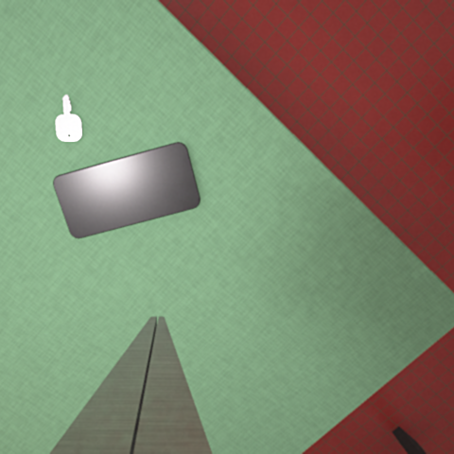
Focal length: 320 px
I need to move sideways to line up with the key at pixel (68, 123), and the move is 11.7 cm left.
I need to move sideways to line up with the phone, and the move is 5.3 cm left.
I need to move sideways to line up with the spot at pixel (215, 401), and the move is 5.2 cm right.
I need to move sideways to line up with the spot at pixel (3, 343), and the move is 22.5 cm left.
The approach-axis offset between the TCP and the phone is 24.0 cm.
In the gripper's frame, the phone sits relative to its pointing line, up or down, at 2.3 cm up.
